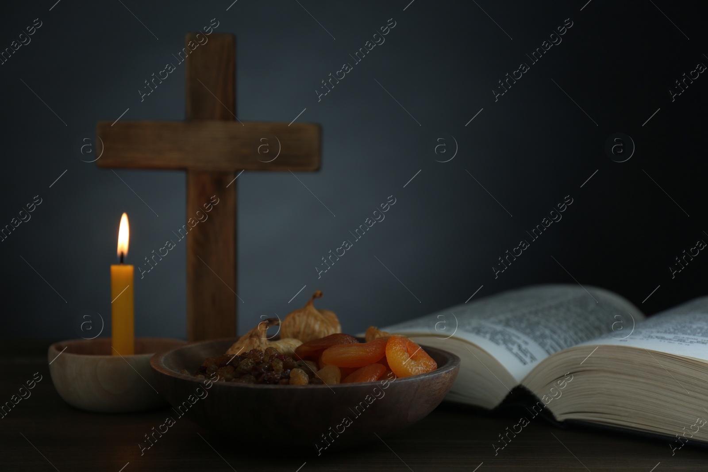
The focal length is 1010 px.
Which is at a greater distance from the camera, the lit candle at <122, 298> or the wooden bowl at <299, 403>?
A. the wooden bowl
B. the lit candle
B

how far is it the lit candle at <122, 298> to the dried apricot at <355, 354>
A. 0.106 m
B. 0.153 m
B

How wide is the lit candle at <122, 298> from the gripper's point of view? (in meters)
0.012 m

Along the viewing direction, how far away is the dried apricot at <355, 354>?
A. 0.516 m
B. 1.125 m
C. 0.762 m
D. 1.661 m
A

Can you tell me whether the wooden bowl at <299, 403> or the wooden candle holder is the bigger object?
A. the wooden bowl
B. the wooden candle holder
A

